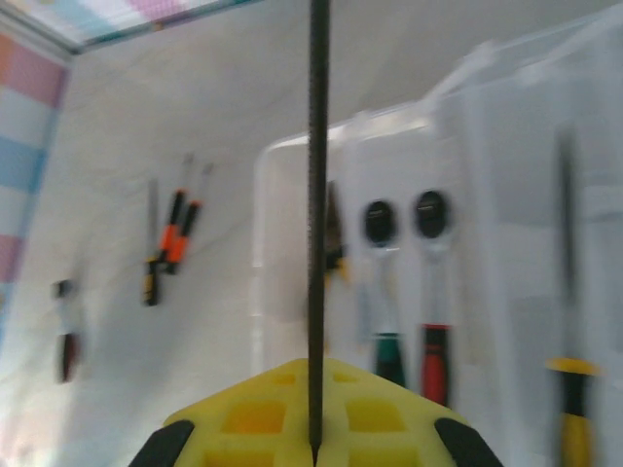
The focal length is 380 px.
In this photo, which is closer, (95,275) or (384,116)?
(384,116)

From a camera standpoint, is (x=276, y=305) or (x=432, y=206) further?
(x=276, y=305)

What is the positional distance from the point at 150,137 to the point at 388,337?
46.3 centimetres

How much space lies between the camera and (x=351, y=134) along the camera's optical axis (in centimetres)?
30.4

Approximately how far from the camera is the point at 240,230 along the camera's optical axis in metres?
0.428

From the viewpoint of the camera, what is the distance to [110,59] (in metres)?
0.651

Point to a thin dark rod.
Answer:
[317,195]

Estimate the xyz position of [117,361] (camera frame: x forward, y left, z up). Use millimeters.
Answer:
(493, 246, -165)

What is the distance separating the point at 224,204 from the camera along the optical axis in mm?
449

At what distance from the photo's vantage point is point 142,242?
0.512m

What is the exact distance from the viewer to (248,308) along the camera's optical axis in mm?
403

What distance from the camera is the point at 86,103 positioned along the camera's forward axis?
0.663m

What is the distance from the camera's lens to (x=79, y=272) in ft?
1.887

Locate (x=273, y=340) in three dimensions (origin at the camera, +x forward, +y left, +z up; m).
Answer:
(0.314, 0.028, -0.087)

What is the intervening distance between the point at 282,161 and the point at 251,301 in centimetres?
15.1

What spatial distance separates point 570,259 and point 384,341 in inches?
5.95

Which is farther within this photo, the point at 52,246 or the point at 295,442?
the point at 52,246

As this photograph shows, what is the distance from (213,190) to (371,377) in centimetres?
41.2
